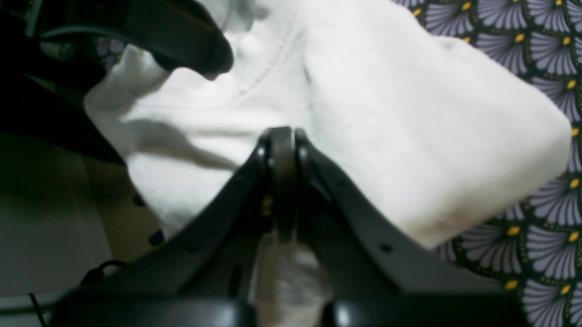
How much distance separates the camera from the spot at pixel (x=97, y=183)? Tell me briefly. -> 4.8 ft.
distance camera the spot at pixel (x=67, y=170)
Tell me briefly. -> Depth: 4.8 ft.
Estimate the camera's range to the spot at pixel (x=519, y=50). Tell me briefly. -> About 0.4 ft from the camera.
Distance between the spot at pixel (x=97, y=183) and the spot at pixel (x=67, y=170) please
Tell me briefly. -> ~0.6 ft
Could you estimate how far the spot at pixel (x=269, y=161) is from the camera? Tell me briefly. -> The camera is 0.3 ft from the spot at pixel (x=269, y=161).
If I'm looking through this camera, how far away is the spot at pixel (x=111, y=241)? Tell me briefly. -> 4.4 ft.
